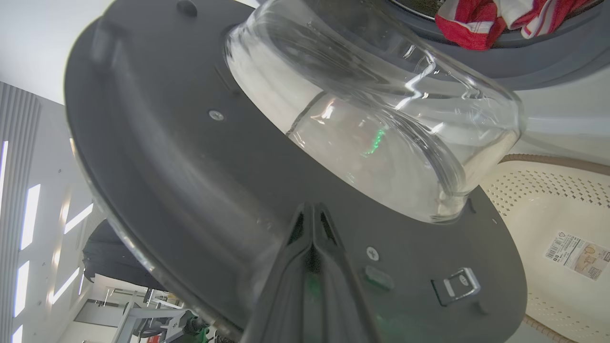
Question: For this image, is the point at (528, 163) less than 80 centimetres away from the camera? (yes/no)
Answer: yes

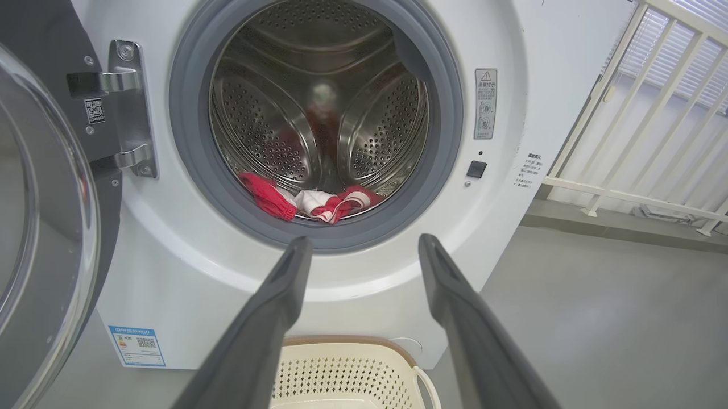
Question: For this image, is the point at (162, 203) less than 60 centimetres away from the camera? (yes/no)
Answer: yes

